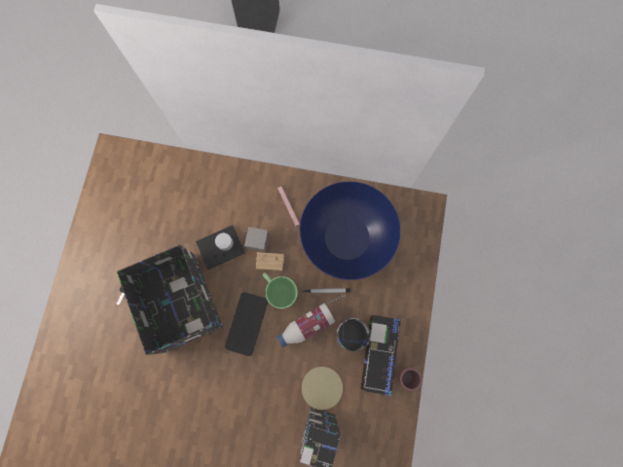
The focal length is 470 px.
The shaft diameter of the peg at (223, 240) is 3.9 centimetres.
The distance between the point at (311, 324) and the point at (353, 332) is 11.2 centimetres.
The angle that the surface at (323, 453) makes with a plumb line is 90 deg.
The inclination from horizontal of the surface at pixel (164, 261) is 89 deg.
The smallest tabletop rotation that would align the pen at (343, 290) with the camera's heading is 90 deg.
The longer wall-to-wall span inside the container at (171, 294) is 19.6 centimetres.
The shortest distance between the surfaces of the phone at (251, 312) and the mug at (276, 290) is 0.8 centimetres.
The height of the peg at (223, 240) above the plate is 2.9 centimetres.
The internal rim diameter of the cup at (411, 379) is 4.2 centimetres.
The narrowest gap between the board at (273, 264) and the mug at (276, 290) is 1.7 centimetres.
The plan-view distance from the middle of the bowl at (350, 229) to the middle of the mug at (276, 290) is 21.7 centimetres.
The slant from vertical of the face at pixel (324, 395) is 90 deg.
